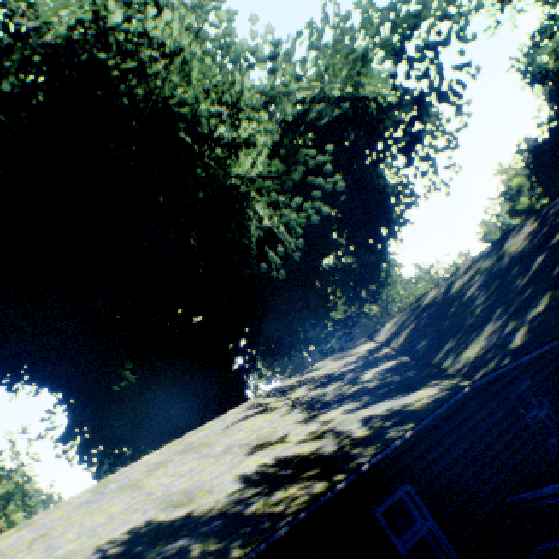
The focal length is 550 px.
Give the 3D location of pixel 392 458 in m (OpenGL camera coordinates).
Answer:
(2.00, -3.22, -9.42)

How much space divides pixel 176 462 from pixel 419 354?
19.8ft

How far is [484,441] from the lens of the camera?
10.8m

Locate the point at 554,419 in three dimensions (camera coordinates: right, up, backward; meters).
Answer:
(6.24, -3.26, -12.42)

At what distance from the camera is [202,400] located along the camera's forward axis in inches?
930

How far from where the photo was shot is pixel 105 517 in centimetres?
889

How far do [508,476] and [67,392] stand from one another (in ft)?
61.6

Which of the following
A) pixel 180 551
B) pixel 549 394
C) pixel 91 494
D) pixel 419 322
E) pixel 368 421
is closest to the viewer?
pixel 180 551

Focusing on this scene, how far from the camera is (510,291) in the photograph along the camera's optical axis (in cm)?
1123

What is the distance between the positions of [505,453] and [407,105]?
14854mm

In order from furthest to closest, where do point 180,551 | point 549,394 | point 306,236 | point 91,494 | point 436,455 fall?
point 306,236
point 549,394
point 91,494
point 436,455
point 180,551

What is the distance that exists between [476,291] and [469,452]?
13.0 feet

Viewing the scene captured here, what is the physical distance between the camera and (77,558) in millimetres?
7386

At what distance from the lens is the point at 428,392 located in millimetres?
9705

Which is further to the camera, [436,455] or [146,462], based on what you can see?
[146,462]

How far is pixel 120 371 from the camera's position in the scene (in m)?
22.4

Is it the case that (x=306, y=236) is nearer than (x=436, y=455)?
No

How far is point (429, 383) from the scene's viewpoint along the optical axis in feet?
33.5

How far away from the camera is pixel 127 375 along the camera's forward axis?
73.7 ft

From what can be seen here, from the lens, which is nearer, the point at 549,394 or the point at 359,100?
the point at 549,394

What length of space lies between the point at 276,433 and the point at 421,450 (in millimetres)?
2764

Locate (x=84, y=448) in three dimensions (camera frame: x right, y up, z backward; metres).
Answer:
(-9.85, -8.57, -26.01)

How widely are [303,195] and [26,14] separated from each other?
1138cm
